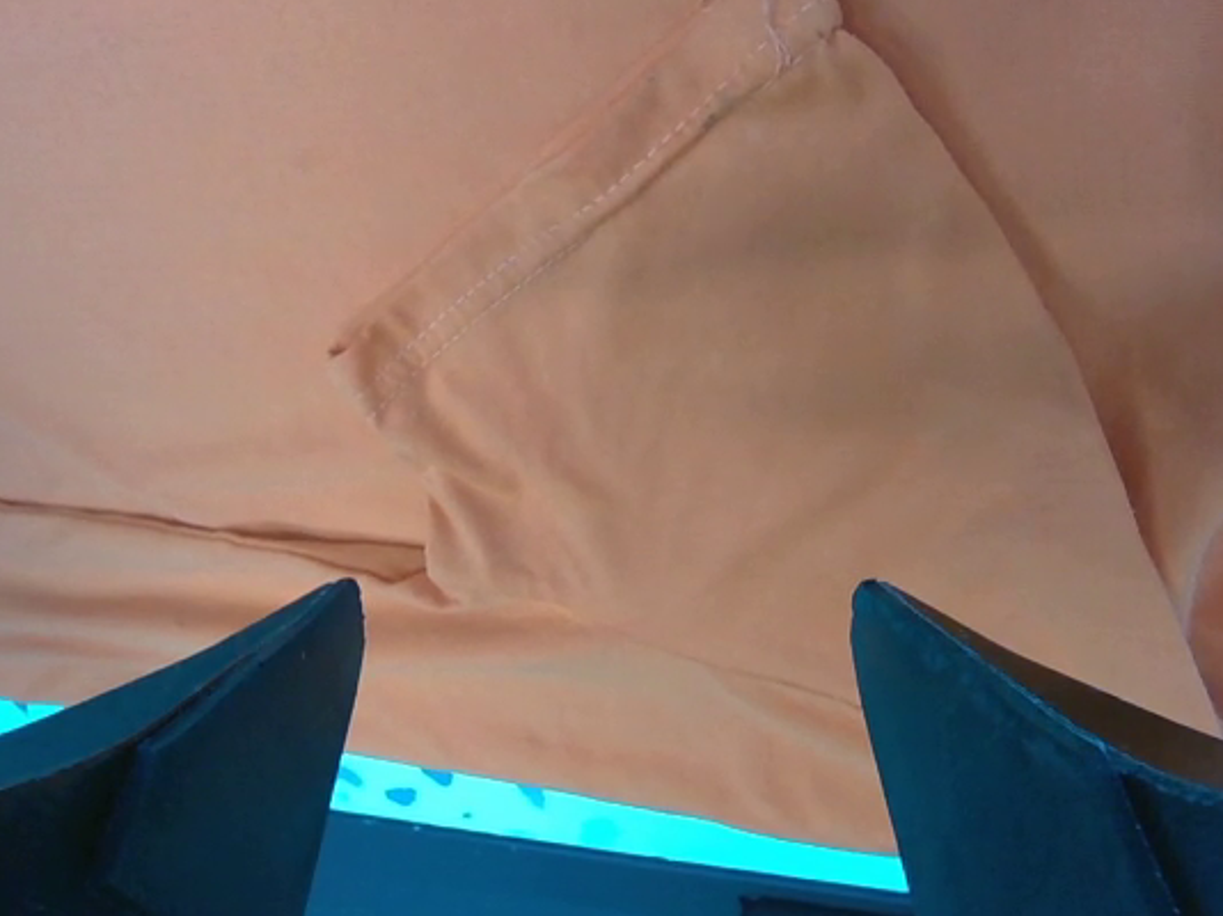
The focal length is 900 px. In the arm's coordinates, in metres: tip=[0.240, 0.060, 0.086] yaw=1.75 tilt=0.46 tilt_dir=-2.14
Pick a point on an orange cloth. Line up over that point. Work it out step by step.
Orange cloth: pixel (740, 275)
Where the gripper would land: (724, 396)
Error right in the picture ≈ 0.002 m
Error up in the picture ≈ 0.029 m
Picture right, in the arm's axes = (cos(yaw), sin(yaw)) = (cos(1.75), sin(1.75)) = (-0.178, 0.984)
Picture up, in the arm's axes = (-sin(yaw), cos(yaw)) = (-0.984, -0.178)
Move = error right * picture right + error up * picture up = 0.002 * (-0.178, 0.984) + 0.029 * (-0.984, -0.178) = (-0.029, -0.003) m
Goal = tip + move = (0.240, 0.060) + (-0.029, -0.003) = (0.211, 0.057) m
Length of the move = sqrt((-0.029)^2 + (-0.003)^2) = 0.029 m
Lined up to begin with (within 0.02 m)? 0.029 >= 0.02, so no
